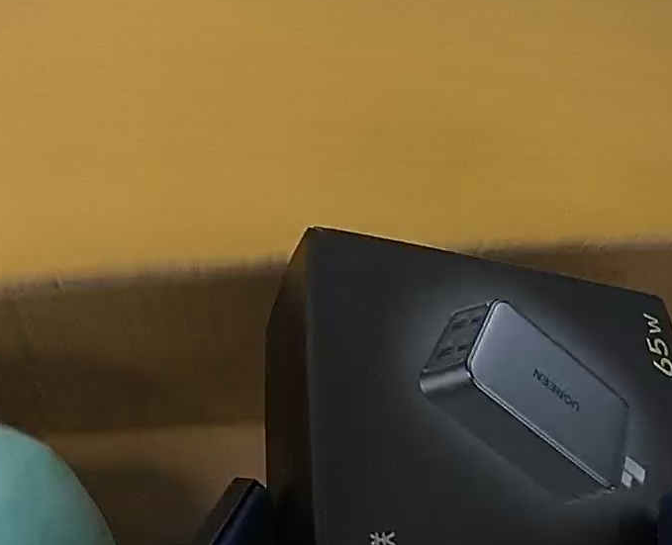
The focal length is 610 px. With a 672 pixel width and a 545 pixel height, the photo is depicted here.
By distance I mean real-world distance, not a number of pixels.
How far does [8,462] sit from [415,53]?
0.316 meters

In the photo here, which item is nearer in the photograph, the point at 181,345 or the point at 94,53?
the point at 181,345

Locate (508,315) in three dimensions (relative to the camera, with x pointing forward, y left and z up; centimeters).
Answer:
(11.8, -3.4, -0.8)

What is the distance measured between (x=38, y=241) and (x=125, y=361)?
0.106 meters

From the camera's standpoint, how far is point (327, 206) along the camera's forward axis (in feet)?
0.890

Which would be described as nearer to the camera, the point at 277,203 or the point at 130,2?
the point at 277,203

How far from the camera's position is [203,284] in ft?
0.502

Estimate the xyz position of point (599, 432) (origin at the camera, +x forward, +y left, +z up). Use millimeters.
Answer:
(111, -53, -32)

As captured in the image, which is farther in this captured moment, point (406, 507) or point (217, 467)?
point (217, 467)

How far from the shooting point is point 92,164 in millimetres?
271

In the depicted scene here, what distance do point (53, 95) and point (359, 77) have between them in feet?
0.560

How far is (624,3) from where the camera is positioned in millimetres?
457

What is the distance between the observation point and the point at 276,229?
260 millimetres

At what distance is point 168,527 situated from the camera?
180 mm

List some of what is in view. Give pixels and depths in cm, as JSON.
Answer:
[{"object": "open cardboard carton", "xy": [64, 351], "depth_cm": 16.3}, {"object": "black UGREEN charger box", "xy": [461, 480], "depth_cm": 10.4}]

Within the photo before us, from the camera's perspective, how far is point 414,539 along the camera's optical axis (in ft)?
0.316

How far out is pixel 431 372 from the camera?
112 mm

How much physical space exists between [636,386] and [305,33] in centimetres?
29.5
